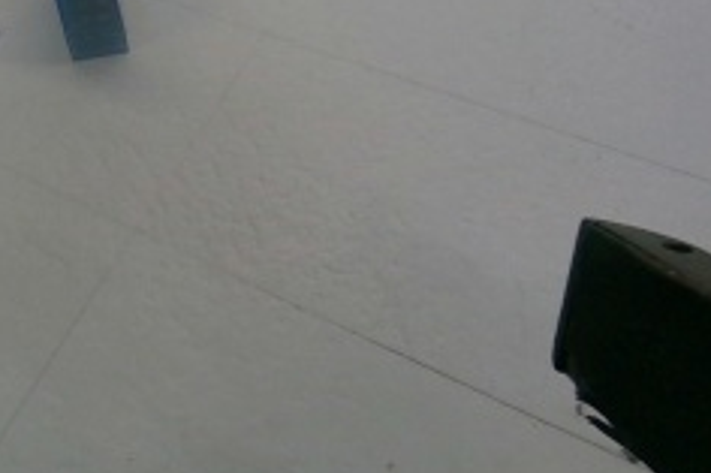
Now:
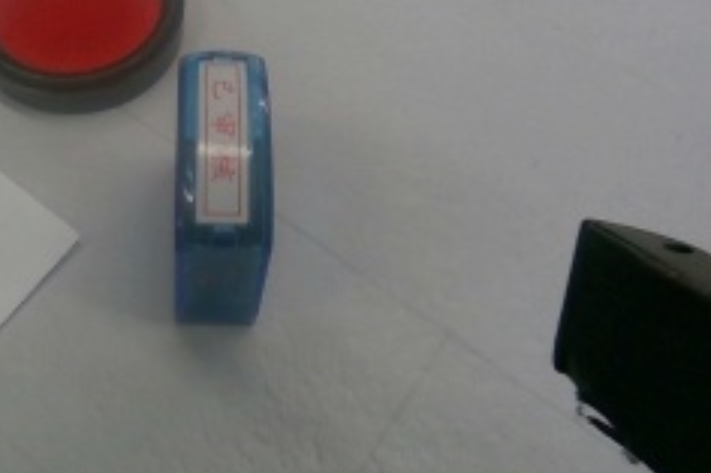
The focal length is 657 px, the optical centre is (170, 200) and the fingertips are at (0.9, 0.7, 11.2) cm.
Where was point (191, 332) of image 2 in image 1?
[84, 64]
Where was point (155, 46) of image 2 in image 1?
out of view
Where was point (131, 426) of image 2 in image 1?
[48, 123]
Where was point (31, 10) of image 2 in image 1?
out of view
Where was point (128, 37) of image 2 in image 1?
out of view
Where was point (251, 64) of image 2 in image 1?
out of view
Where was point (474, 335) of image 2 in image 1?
[283, 30]
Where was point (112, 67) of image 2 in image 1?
out of view
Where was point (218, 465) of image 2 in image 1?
[112, 132]
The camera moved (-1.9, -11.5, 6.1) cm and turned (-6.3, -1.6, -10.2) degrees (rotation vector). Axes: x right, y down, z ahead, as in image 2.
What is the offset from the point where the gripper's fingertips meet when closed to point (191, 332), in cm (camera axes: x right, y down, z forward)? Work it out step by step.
Same point in image 1: (84, 64)
Lens distortion: small
Corrected for the turn = (84, 64) rotated by (6.3, 1.6, 10.2) degrees = (133, -25)
Shift in y = -25 - 332 = -357 px
Pixels from centre = -25 - 200 = -225 px
Depth = (focal length * move down - pixels from centre * move ahead) / shift = (657 * (-11.5) - (-225) * 6.1) / (-357) = (-7555.5 - (-1372.5)) / (-357) = -6183 / (-357) = 17.3 cm
Right of the camera = (x - centre x) * depth / focal length = (191 - 170) * 17.3 / 657 = 0.6 cm
Down from the camera = (y - centre y) * depth / focal length = (332 - 200) * 17.3 / 657 = 3.5 cm
Offset = (right, down, depth) - fingertips = (0.6, 3.5, 17.3) - (0.9, 0.7, 11.2) = (-0.3, 2.8, 6.1) cm
Is that point where the fingertips would close? no
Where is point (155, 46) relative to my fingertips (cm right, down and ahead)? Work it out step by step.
Same point in image 1: out of view, so can't triangulate
Estimated depth ≈ 19.9 cm
Right of the camera = (x - centre x) * depth / focal length = (155 - 170) * 19.9 / 657 = -0.5 cm
Down from the camera = (y - centre y) * depth / focal length = (46 - 200) * 19.9 / 657 = -4.7 cm
Offset = (right, down, depth) - fingertips = (-0.5, -4.7, 19.9) - (0.9, 0.7, 11.2) = (-1.4, -5.4, 8.7) cm
Is that point where the fingertips would close? no
